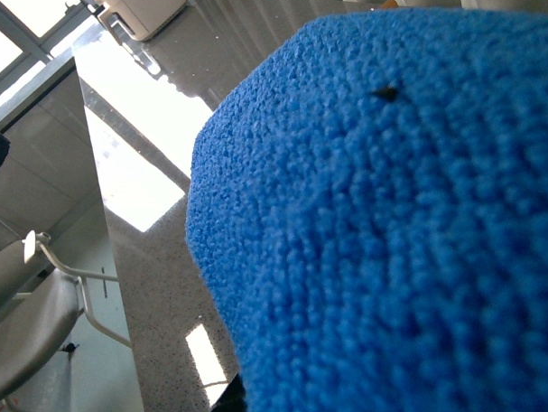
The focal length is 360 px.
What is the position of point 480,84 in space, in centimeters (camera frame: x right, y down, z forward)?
(3.0, -1.8, 5.3)

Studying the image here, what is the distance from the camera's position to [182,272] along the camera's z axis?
0.50 meters

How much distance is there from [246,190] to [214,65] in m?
0.94

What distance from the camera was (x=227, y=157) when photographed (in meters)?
0.08

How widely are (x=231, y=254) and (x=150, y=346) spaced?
0.43 metres

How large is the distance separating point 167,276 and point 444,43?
1.659ft

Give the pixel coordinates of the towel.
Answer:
[388, 220]

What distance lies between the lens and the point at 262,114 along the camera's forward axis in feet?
0.26

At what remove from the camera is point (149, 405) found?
1.297 ft

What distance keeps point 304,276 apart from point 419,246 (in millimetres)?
19

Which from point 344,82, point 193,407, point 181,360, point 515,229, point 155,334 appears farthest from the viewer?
point 155,334

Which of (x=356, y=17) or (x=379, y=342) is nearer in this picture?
(x=379, y=342)

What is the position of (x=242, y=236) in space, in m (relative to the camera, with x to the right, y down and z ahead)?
(-0.006, 0.006, 0.073)

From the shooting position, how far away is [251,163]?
0.245 ft

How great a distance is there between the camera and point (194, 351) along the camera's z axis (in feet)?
1.34

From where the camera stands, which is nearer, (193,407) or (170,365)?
(193,407)

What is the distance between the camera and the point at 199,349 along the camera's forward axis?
1.339ft

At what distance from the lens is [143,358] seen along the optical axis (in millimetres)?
441
